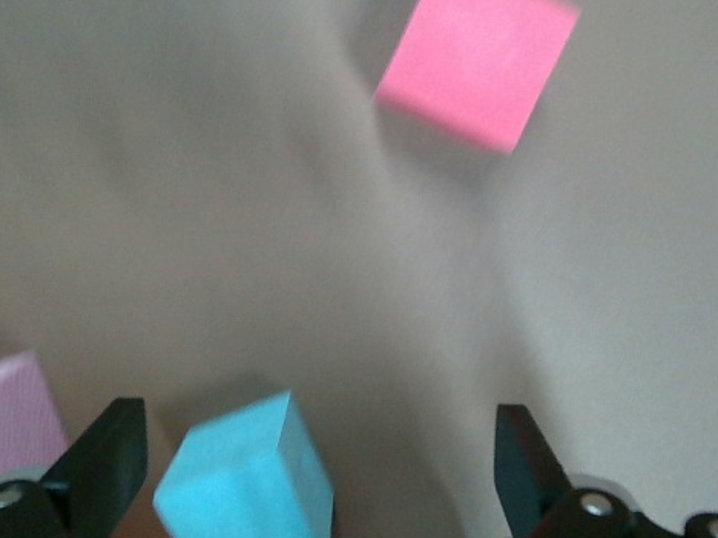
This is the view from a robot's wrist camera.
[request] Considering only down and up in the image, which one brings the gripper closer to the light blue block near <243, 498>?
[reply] Down.
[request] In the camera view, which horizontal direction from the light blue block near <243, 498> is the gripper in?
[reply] Right.
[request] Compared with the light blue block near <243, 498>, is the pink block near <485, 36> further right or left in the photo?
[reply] Right.
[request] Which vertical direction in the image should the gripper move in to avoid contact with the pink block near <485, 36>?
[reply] Down.
